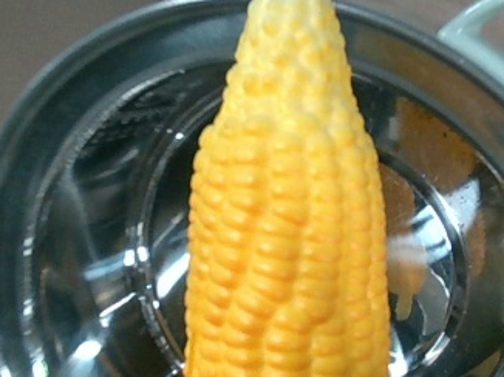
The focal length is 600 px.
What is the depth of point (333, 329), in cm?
11.8
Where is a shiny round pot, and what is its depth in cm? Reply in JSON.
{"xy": [455, 102], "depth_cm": 14.8}
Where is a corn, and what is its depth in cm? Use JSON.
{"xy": [286, 300], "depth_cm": 11.7}
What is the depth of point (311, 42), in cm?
12.1
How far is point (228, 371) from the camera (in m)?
0.121
